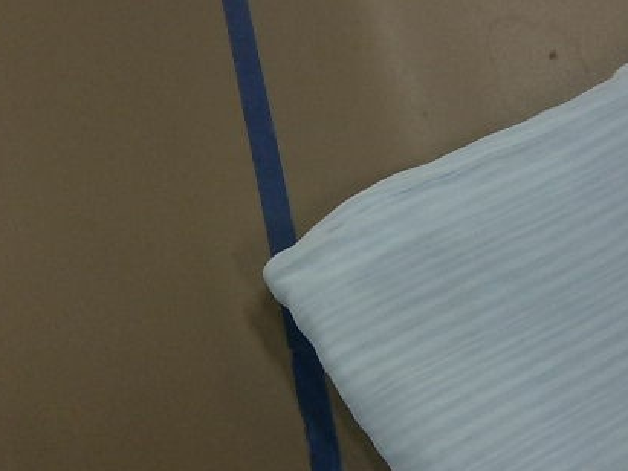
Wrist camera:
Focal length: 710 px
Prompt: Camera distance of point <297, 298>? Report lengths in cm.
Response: Roughly 24.2 cm from the viewpoint.

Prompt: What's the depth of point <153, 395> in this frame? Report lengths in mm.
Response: That's 236 mm.

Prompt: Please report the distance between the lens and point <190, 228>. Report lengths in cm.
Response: Somewhere near 25.5 cm.

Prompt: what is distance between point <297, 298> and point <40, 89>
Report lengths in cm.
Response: Roughly 12.6 cm.

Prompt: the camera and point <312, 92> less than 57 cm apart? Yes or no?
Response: yes

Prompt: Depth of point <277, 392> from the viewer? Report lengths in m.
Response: Depth: 0.236 m.

